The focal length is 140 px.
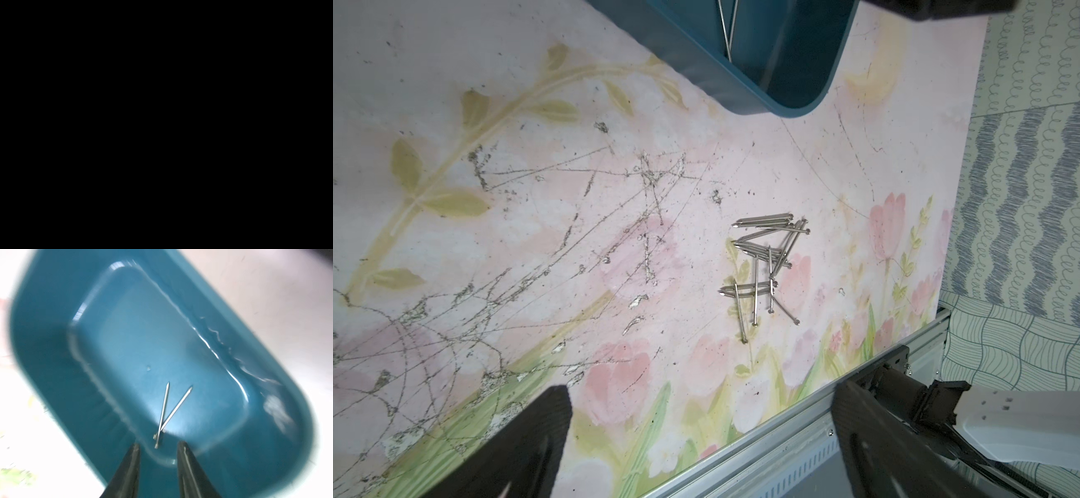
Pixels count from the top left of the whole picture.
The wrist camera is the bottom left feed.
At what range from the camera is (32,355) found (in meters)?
0.136

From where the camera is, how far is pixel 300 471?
91mm

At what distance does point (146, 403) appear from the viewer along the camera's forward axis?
175mm

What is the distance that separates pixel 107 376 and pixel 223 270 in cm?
17.2

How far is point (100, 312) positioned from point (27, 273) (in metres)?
0.069

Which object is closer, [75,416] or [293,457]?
[293,457]

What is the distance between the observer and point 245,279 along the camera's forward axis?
138 mm

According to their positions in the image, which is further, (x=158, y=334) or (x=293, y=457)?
(x=158, y=334)

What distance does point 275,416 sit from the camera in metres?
0.113

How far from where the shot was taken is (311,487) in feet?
0.510

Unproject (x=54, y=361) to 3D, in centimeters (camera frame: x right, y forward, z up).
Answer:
(-13.1, 15.3, 1.4)

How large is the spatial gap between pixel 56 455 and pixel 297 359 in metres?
0.352

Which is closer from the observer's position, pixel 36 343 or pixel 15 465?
pixel 36 343

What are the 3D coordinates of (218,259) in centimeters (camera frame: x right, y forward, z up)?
(5.1, 14.0, 10.5)

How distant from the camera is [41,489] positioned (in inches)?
9.76

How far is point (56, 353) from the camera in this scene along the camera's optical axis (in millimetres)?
158

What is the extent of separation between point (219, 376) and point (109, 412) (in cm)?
13.6
